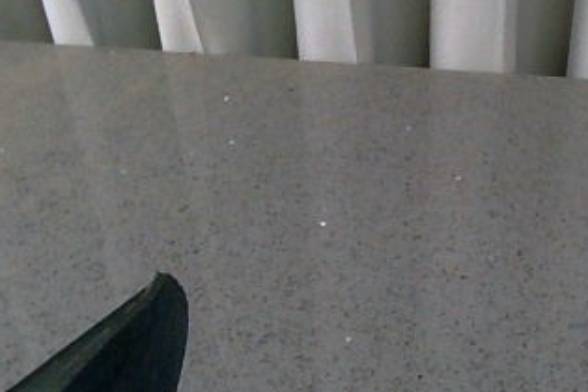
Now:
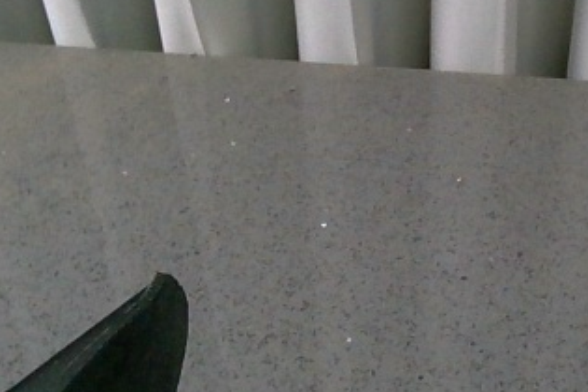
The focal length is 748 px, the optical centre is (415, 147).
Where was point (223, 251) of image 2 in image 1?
[221, 250]
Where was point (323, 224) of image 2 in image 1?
[322, 223]
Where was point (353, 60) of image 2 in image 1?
[352, 59]
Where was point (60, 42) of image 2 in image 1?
[59, 40]
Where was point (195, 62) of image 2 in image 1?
[193, 60]
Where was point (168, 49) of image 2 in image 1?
[167, 47]
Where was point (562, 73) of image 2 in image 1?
[562, 72]
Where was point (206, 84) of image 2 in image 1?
[205, 83]
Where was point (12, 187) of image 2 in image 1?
[10, 186]
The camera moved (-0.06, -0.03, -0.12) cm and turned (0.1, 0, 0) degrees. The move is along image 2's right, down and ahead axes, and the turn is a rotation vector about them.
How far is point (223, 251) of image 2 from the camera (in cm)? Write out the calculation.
Same point in image 1: (221, 250)
Lens distortion: small
With the camera's turn undone = (221, 250) rotated by (-0.1, 0, 0) degrees = (221, 251)
Shift in x = 221 − 223 = -2 px, too small to triangulate
Estimated depth ≈ 47.4 cm
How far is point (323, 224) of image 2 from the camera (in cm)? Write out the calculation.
Same point in image 1: (322, 223)
Lens distortion: small
With the camera's turn undone = (322, 223) rotated by (-0.1, 0, 0) degrees = (322, 224)
Shift in x = 322 − 323 = -1 px, too small to triangulate
Estimated depth ≈ 50.1 cm
